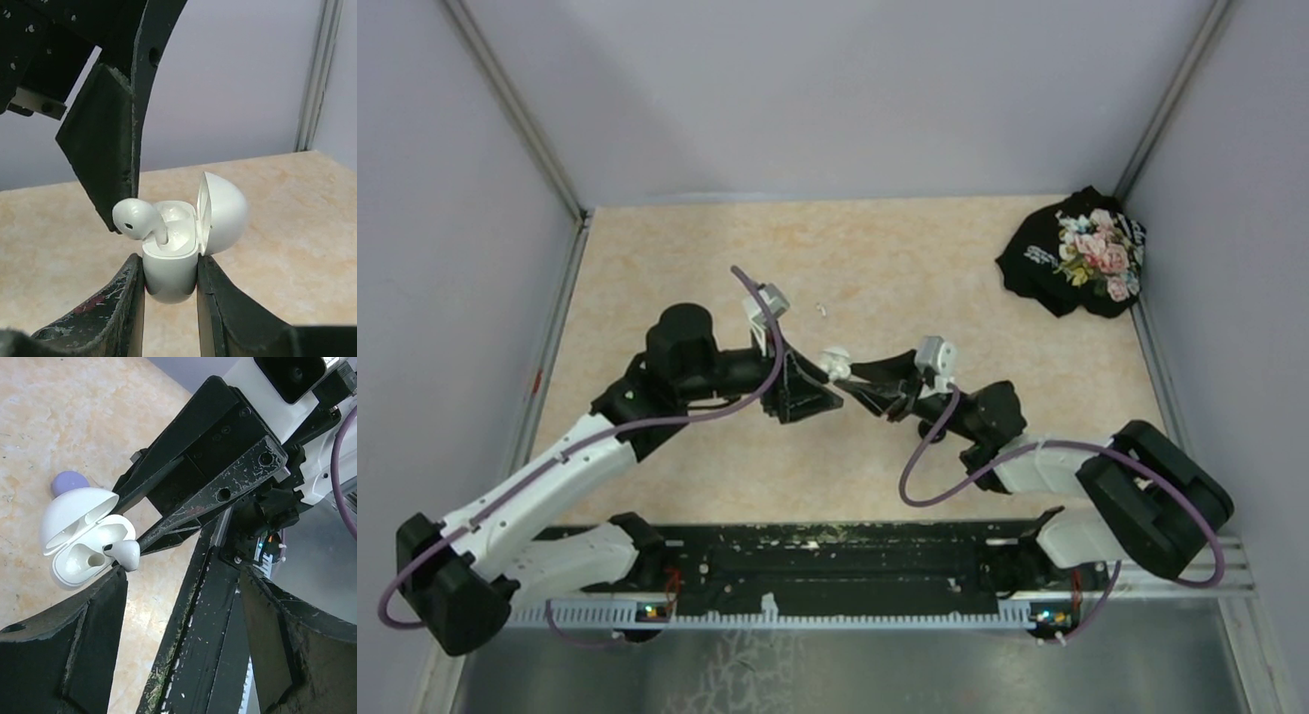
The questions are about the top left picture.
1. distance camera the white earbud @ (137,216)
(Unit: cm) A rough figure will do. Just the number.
13
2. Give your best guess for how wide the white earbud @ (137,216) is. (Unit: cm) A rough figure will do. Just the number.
2
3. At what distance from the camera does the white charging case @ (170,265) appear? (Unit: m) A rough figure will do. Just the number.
0.13
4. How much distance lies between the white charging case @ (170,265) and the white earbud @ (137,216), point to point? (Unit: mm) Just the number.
21
